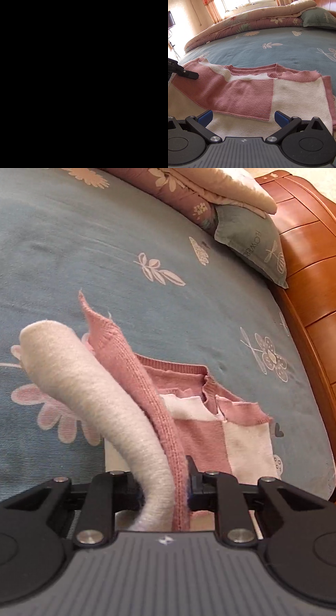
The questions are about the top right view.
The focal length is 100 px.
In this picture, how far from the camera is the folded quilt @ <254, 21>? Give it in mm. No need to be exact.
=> The folded quilt @ <254, 21> has a depth from the camera of 837 mm.
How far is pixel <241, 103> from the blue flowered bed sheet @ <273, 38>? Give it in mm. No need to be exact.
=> The 3D distance between pixel <241, 103> and the blue flowered bed sheet @ <273, 38> comes to 510 mm.
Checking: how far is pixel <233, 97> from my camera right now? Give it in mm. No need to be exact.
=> The distance between the lens and pixel <233, 97> is 253 mm.
